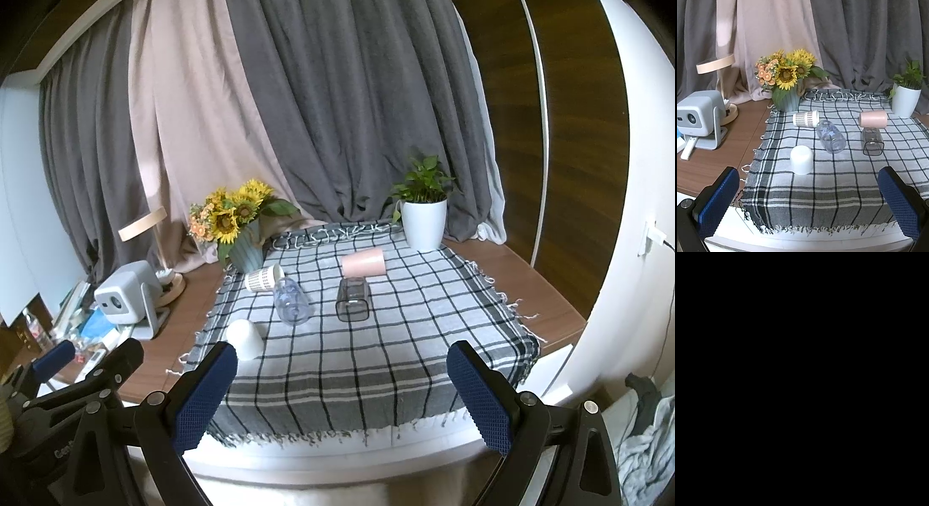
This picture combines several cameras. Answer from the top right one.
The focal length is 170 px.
For the white cup at (801, 160), the width is 6.0 cm.
Measured from the camera, the lamp at (714, 66) is 54.5 cm away.
Looking at the patterned paper cup at (806, 118) and the white cup at (801, 160), the one further back is the patterned paper cup.
The checked cloth at (838, 189) is at a depth of 40.8 cm.
